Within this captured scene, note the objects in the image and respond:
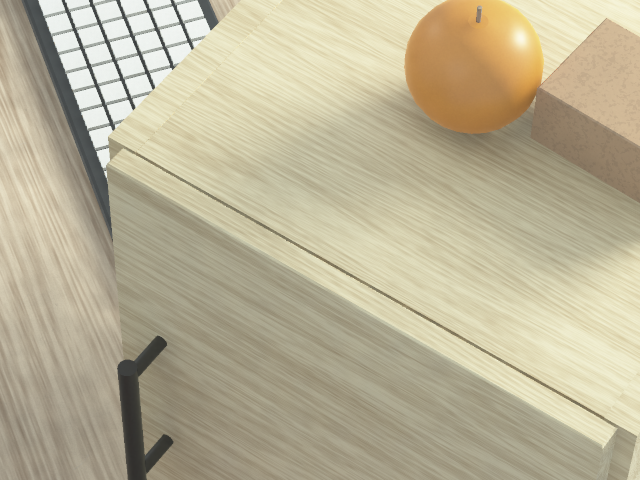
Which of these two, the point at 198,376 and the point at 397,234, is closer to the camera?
the point at 397,234

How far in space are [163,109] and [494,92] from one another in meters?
0.175

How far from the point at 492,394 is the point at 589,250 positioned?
0.096 m

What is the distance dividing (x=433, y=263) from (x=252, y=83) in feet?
0.485

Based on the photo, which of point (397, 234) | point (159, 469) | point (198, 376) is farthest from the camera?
point (159, 469)

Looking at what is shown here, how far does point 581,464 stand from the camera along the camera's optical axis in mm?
1130

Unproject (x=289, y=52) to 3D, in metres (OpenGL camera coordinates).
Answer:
(-0.016, 0.099, -1.253)

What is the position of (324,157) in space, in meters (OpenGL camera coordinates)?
(0.002, 0.042, -1.211)

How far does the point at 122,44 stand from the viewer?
1.726 metres

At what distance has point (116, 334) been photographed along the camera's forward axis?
1.592 metres

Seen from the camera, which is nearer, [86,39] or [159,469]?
[159,469]

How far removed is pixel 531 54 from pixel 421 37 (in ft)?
0.183

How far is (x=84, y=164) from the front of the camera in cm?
167.1

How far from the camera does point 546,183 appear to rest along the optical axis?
120.3cm

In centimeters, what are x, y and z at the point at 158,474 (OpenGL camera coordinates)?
(-9.7, -14.1, -142.7)

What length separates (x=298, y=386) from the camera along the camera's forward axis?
4.087 ft

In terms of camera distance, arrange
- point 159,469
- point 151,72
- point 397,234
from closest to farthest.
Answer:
1. point 397,234
2. point 159,469
3. point 151,72

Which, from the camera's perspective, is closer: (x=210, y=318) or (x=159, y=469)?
(x=210, y=318)

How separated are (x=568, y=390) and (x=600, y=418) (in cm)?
2.1

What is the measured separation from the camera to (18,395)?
1.561m

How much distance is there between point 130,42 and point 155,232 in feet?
1.720

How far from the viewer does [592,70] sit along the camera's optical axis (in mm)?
1195

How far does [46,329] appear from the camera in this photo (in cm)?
159.4
